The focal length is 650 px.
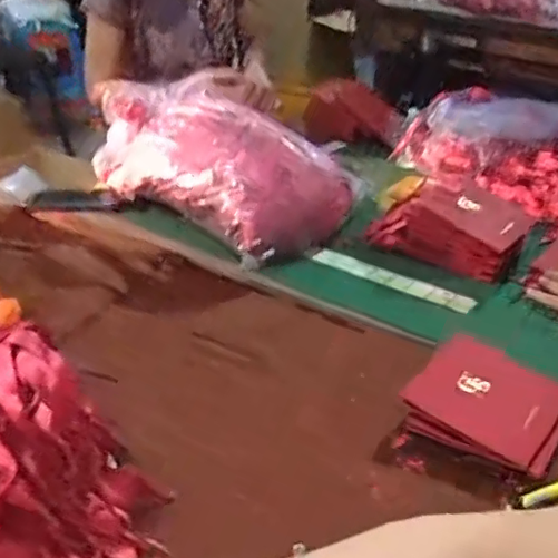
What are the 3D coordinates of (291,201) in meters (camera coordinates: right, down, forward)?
(0.019, -0.112, 0.940)

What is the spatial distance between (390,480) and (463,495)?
0.07 metres

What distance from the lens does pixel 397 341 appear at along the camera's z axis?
78.5 centimetres

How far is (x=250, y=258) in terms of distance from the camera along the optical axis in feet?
3.09

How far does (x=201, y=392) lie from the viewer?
27.47 inches

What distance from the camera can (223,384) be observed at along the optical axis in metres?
0.71

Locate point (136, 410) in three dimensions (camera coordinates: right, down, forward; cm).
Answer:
(-14.4, 13.4, 66.7)

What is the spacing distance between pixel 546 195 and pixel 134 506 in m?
0.90

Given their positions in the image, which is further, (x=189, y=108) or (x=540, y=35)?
(x=540, y=35)

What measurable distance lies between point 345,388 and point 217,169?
40.0 centimetres

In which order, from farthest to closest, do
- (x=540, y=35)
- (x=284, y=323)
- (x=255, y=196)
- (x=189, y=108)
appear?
(x=540, y=35)
(x=189, y=108)
(x=255, y=196)
(x=284, y=323)

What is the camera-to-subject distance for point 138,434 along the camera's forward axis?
645 millimetres

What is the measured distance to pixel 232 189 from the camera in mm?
911

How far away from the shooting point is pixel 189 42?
5.358ft

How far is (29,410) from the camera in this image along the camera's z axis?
45.9cm

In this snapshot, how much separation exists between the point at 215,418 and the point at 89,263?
367mm

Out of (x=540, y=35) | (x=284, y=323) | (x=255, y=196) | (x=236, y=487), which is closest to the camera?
(x=236, y=487)

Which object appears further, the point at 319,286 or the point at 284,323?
the point at 319,286

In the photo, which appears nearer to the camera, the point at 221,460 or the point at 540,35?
the point at 221,460

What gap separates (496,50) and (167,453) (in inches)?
50.27

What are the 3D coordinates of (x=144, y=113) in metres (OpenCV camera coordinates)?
(-0.221, -0.273, 1.099)

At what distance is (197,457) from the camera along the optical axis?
25.18 inches

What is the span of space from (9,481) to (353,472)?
31.8cm
